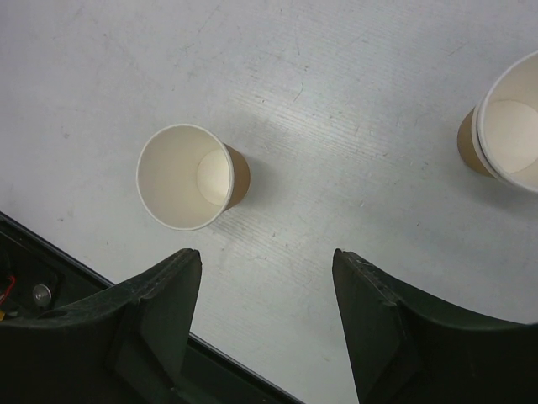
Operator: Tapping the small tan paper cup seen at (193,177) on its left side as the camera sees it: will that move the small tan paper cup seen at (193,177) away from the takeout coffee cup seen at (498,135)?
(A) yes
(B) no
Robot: (B) no
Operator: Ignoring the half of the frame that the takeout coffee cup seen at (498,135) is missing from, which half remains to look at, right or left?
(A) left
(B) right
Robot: (B) right
